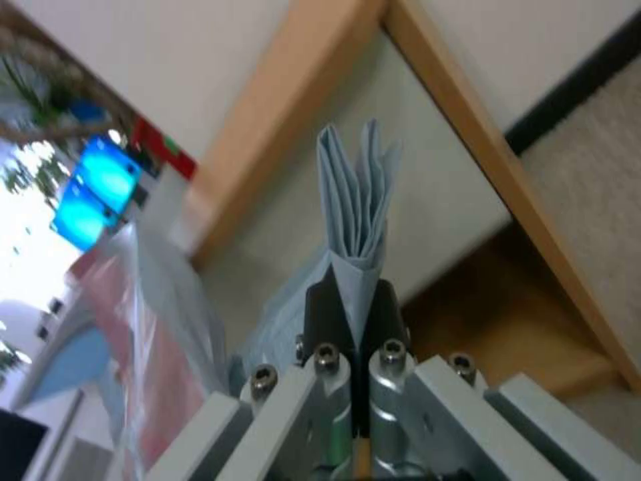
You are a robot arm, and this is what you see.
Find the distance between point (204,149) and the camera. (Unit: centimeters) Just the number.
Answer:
59.1
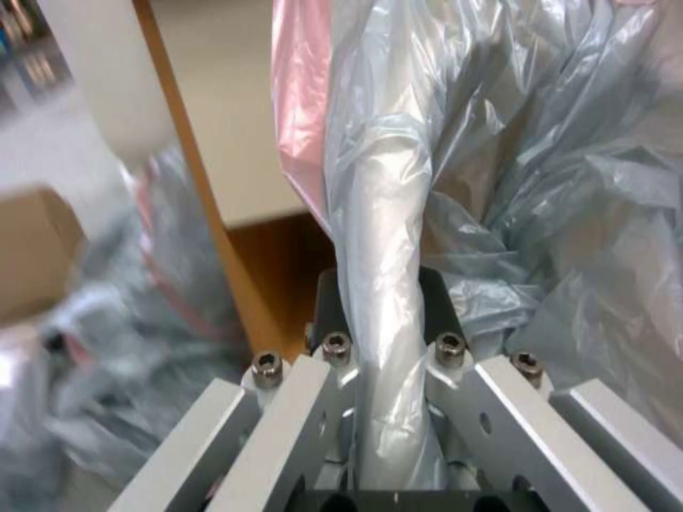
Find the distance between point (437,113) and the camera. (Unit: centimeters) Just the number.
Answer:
12.0
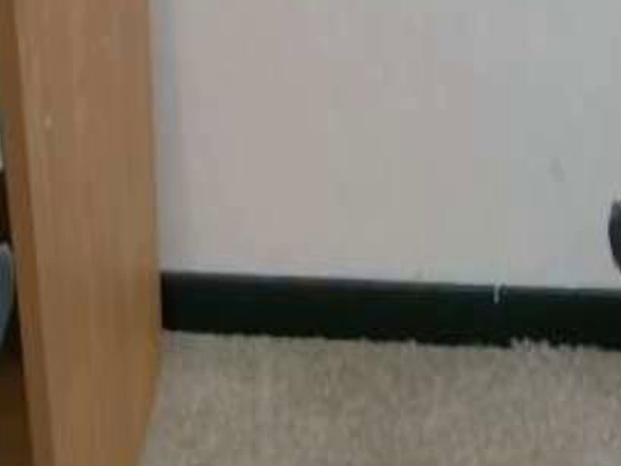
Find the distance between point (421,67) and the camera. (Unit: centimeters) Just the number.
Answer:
67.9
